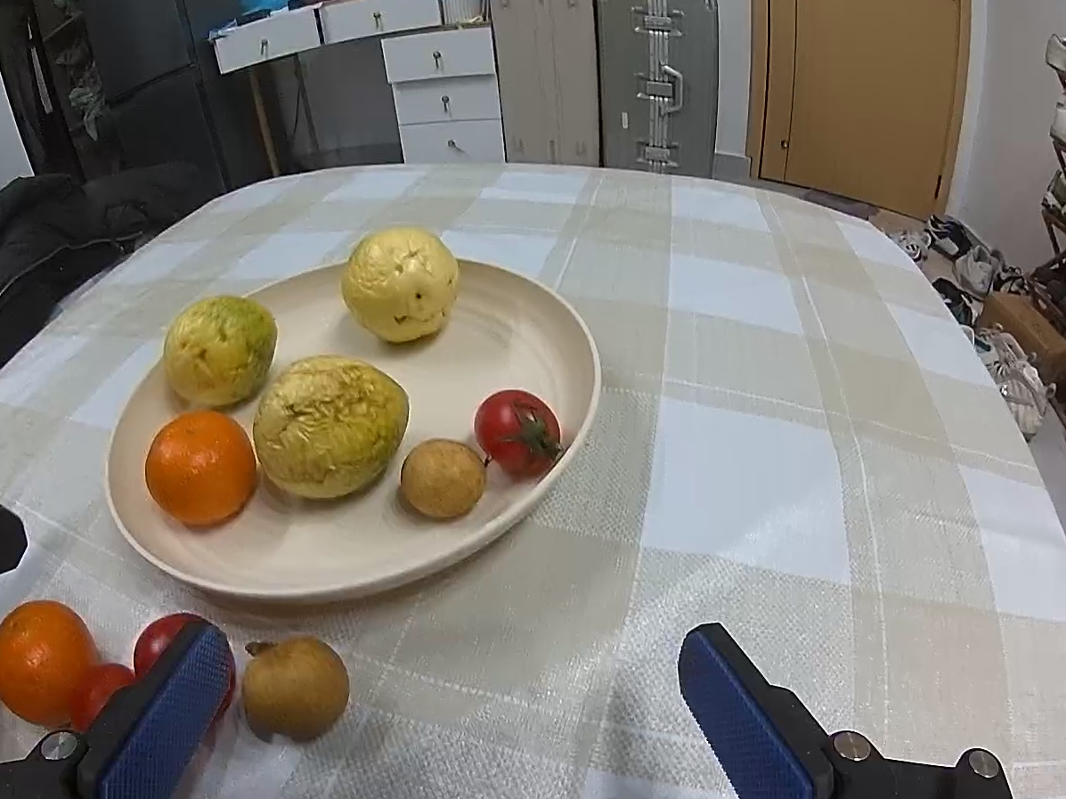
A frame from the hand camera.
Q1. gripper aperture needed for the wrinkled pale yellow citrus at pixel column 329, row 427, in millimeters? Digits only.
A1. 50

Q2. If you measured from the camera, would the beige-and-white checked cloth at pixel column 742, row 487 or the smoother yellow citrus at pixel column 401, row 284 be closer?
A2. beige-and-white checked cloth

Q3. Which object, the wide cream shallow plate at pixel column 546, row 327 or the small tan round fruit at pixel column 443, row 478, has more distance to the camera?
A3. wide cream shallow plate

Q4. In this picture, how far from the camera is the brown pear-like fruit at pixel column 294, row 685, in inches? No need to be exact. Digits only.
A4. 5

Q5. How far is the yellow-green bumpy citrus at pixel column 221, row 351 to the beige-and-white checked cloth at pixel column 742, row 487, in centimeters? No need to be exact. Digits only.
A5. 22

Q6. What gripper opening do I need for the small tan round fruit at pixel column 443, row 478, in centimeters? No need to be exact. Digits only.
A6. 3

